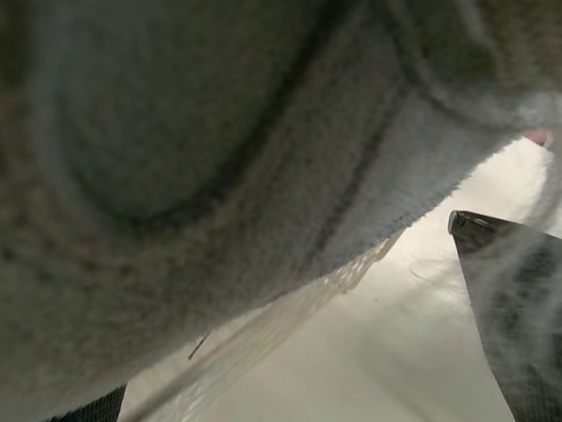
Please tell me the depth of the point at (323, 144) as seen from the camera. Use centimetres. 6.1 cm.
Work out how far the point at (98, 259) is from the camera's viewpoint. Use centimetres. Depth: 4.8 cm.
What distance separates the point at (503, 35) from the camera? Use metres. Roughly 0.053 m.
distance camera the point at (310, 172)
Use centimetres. Somewhere near 6.3 cm.
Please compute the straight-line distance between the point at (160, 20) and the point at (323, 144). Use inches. Looks like 1.0 in.
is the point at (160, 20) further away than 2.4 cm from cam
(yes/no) yes
